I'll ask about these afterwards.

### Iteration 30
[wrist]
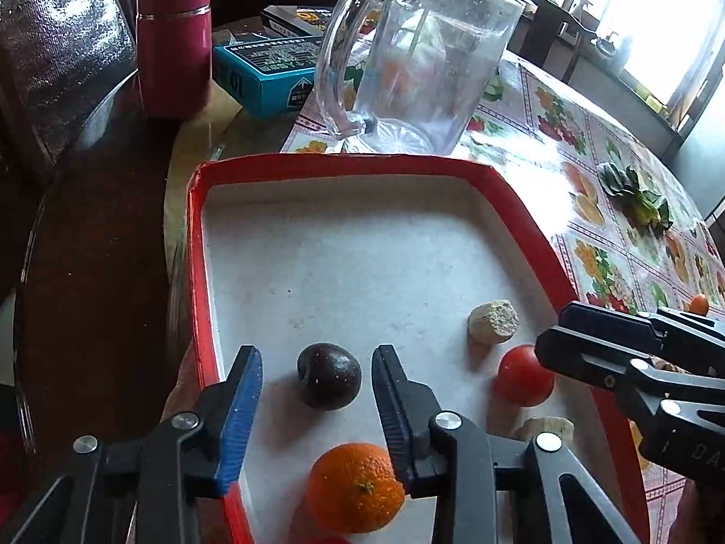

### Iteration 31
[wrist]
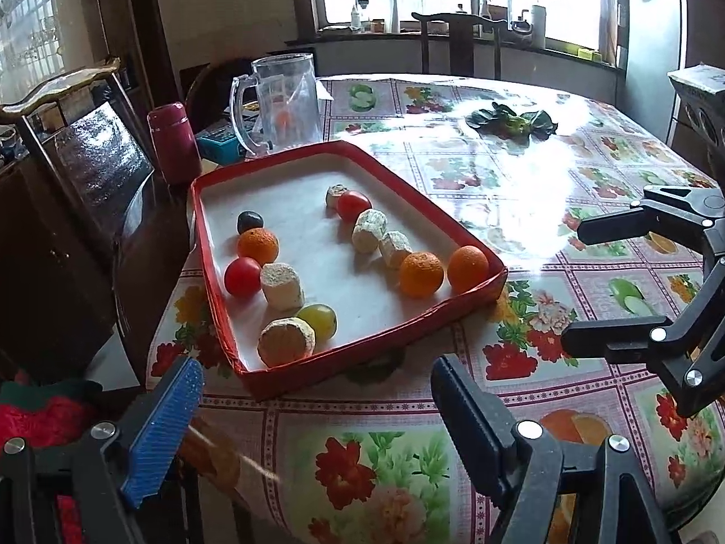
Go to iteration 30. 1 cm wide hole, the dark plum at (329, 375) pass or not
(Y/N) N.
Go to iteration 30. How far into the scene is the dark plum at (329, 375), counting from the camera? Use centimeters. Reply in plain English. About 12.7 cm from the camera.
